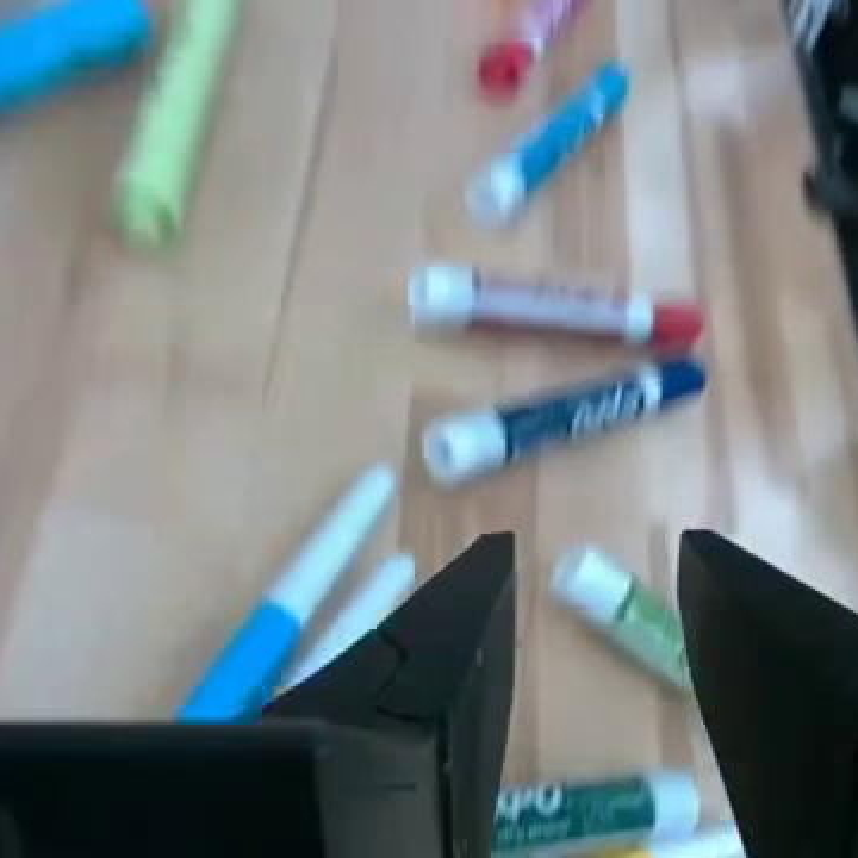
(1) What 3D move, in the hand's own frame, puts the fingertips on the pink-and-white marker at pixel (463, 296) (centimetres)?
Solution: Roughly 3.3 centimetres to the left, 1.3 centimetres up and 15.0 centimetres forward.
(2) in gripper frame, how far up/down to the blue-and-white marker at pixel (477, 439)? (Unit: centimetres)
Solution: The gripper's vertical error to the blue-and-white marker at pixel (477, 439), expressed in its own frame, is 2.3 centimetres down.
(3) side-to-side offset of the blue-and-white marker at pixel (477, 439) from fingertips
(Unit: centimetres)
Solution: From here, 2.7 centimetres to the left.
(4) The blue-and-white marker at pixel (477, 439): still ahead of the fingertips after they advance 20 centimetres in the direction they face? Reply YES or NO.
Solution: NO.
